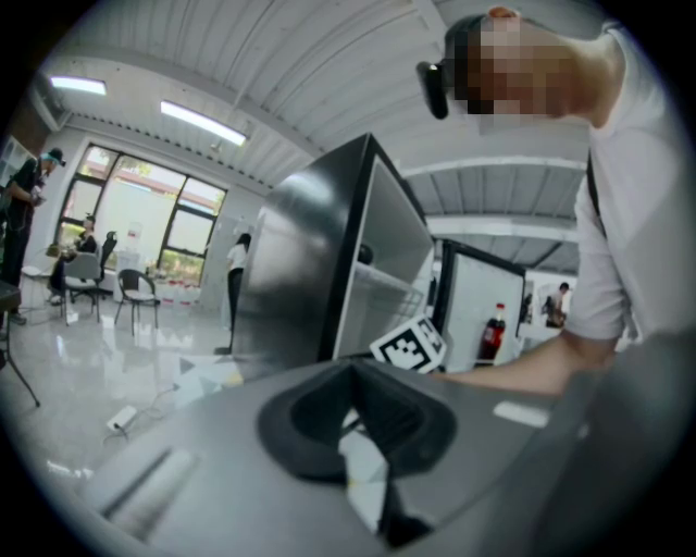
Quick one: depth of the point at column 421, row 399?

The camera is 5.4 centimeters from the point at column 421, row 399.

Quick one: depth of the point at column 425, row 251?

The camera is 48.3 centimeters from the point at column 425, row 251.

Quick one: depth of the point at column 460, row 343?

The camera is 43.3 centimeters from the point at column 460, row 343.

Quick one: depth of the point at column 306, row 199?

The camera is 24.0 centimeters from the point at column 306, row 199.

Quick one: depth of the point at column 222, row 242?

The camera is 250.2 centimeters from the point at column 222, row 242.

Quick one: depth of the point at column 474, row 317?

The camera is 44.0 centimeters from the point at column 474, row 317.

